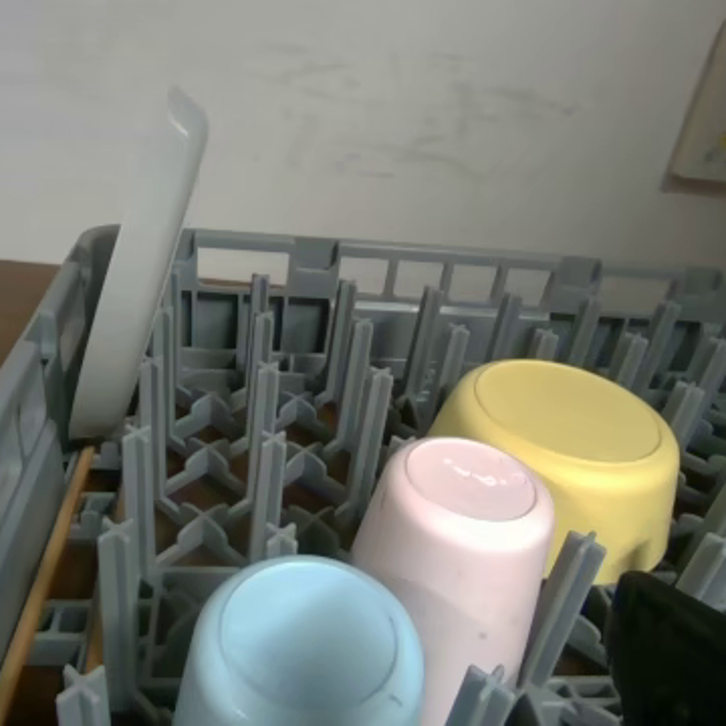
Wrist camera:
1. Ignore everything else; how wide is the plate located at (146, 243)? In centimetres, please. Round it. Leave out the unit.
2
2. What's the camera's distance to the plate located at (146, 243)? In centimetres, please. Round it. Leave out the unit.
27
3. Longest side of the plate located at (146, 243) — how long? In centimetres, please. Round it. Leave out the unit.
16
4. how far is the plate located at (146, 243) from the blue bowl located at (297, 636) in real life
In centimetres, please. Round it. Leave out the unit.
17
